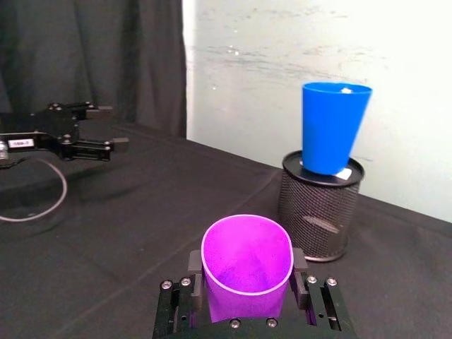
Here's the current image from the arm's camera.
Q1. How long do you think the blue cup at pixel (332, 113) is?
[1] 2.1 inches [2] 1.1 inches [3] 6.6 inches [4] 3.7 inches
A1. [4]

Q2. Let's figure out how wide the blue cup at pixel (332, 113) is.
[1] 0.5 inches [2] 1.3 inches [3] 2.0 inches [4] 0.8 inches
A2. [3]

